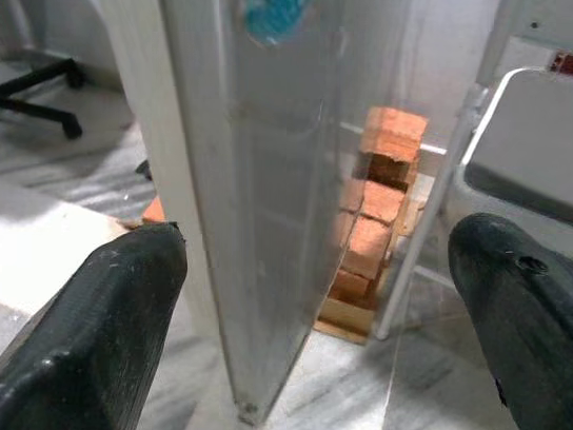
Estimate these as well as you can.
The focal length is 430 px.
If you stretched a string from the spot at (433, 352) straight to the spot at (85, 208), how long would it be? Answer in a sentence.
The Euclidean distance from the spot at (433, 352) to the spot at (85, 208) measures 87.0 cm.
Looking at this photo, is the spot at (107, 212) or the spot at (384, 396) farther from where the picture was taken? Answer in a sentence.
Depth comparison of the spot at (107, 212) and the spot at (384, 396): the farther is the spot at (107, 212).
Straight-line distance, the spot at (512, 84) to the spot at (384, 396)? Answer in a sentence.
The actual distance between the spot at (512, 84) and the spot at (384, 396) is close to 56.3 cm.
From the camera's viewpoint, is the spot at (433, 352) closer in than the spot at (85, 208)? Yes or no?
Yes.
